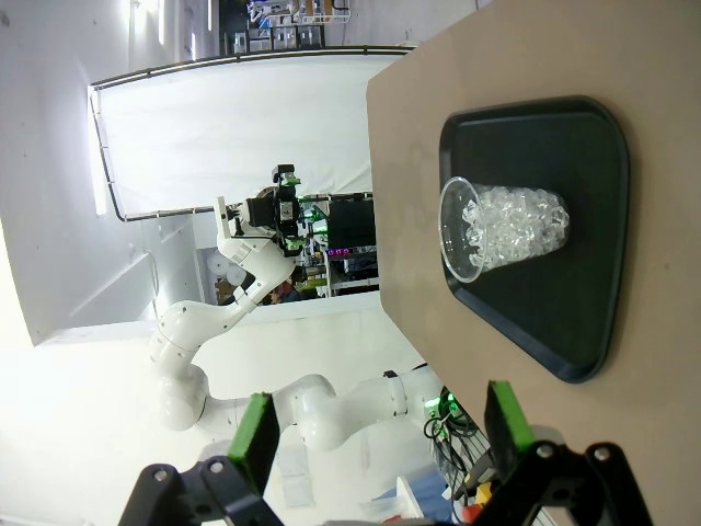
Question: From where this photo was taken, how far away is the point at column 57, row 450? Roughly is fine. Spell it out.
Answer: Forty-five inches

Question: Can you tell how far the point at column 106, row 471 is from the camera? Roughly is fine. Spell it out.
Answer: Forty-six inches

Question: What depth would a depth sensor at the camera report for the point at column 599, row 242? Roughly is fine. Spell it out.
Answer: Twelve inches

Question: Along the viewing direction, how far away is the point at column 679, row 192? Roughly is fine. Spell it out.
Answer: Eight inches

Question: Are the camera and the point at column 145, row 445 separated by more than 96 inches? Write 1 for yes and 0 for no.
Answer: 0

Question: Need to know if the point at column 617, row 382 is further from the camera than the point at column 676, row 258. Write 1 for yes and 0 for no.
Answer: 1

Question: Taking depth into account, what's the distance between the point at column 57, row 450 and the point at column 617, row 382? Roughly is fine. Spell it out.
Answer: Sixty-six inches

